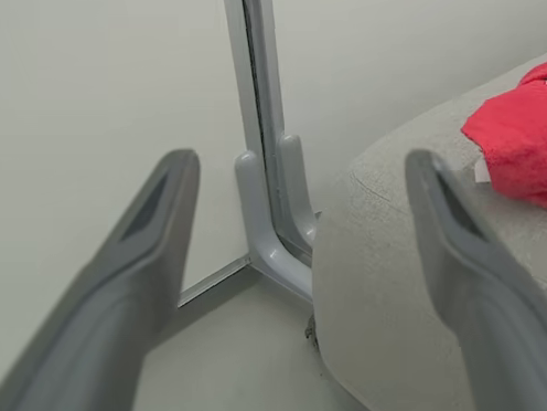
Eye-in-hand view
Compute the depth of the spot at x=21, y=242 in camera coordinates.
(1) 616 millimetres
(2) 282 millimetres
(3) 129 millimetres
(1)
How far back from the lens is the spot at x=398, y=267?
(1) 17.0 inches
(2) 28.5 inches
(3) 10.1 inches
(1)
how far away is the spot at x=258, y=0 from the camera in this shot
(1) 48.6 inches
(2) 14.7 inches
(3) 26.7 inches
(3)
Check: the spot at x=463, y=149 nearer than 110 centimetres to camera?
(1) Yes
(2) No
(1)
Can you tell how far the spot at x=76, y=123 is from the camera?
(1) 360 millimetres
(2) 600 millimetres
(2)
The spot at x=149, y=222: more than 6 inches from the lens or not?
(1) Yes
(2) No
(2)
